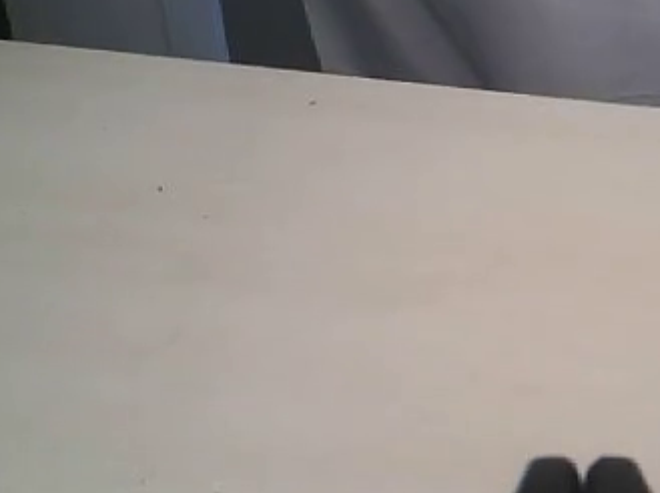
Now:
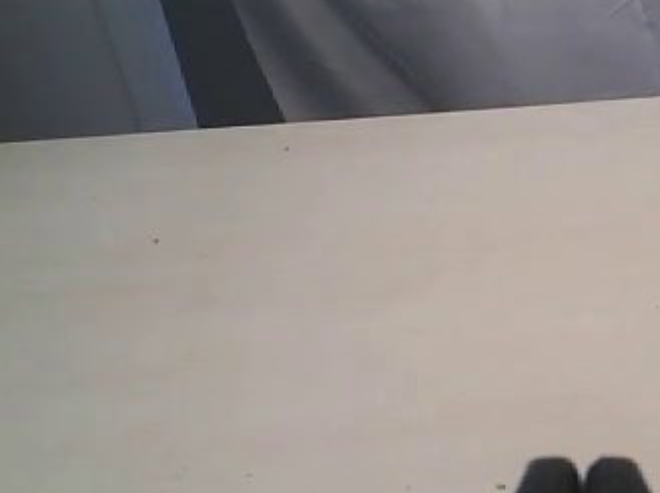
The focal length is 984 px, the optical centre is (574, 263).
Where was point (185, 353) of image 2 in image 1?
[169, 331]
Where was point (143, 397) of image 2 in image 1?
[116, 377]
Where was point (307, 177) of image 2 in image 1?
[329, 142]
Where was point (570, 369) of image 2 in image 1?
[573, 427]
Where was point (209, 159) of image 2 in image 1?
[229, 101]
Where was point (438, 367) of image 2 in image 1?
[433, 398]
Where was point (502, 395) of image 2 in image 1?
[496, 445]
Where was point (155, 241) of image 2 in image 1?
[158, 189]
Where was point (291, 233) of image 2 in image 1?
[302, 206]
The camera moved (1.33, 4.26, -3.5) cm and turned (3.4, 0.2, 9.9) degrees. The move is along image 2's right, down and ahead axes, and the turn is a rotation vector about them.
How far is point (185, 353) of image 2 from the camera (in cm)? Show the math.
In image 1: (169, 331)
Lens distortion: small
With the camera's turn undone = (169, 331) rotated by (-3.4, -0.2, -9.9) degrees = (185, 460)
Shift in y = 460 - 353 = 107 px
Pixels from centre = 460 - 263 = 197 px
Depth = (focal length * move down - pixels from centre * move ahead) / shift = (984 * 4.26 - 197 * (-3.5)) / 107 = (4191.84 - (-689.5)) / 107 = 4881.34 / 107 = 45.6 cm
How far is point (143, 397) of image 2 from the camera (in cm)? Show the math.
In image 1: (116, 377)
Lens distortion: small
With the camera's turn undone = (116, 377) rotated by (-3.4, -0.2, -9.9) degrees = (139, 515)
Shift in y = 515 - 397 = 118 px
Pixels from centre = 515 - 263 = 252 px
Depth = (focal length * move down - pixels from centre * move ahead) / shift = (984 * 4.26 - 252 * (-3.5)) / 118 = (4191.84 - (-882)) / 118 = 5073.84 / 118 = 43.0 cm
